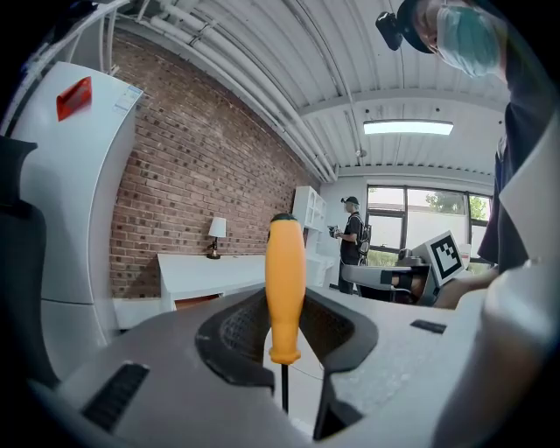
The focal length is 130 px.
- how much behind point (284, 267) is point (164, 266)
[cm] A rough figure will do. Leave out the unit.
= 58
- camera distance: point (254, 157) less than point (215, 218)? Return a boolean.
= false
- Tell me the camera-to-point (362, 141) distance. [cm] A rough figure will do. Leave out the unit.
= 207
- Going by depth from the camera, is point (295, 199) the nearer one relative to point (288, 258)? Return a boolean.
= false
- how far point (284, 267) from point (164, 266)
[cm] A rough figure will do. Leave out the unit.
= 99
